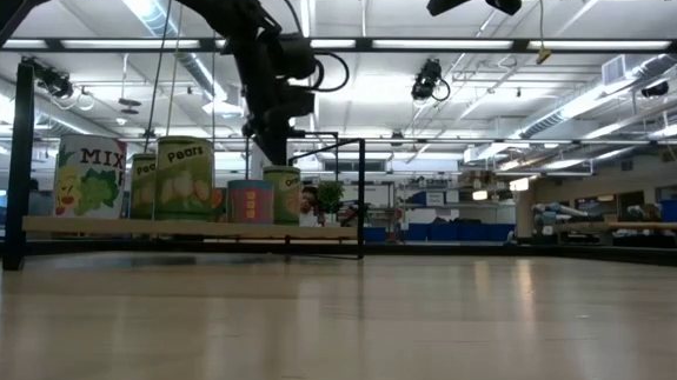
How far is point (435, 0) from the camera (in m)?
0.482
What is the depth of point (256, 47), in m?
0.591
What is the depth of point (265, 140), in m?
0.605
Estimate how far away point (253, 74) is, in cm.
59.4
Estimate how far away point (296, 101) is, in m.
0.549
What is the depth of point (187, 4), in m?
0.576
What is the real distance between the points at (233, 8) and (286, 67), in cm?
11.7
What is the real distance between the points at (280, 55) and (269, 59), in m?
0.030
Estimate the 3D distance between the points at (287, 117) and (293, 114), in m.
0.010
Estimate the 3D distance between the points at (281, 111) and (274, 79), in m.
0.094
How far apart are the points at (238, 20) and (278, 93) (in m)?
0.120
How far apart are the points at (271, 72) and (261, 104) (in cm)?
5.5
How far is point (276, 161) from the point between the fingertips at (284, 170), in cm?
2.3
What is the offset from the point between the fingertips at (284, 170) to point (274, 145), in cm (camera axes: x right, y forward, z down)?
-1.3, -2.1, -3.9
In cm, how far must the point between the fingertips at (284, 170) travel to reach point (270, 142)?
5.5
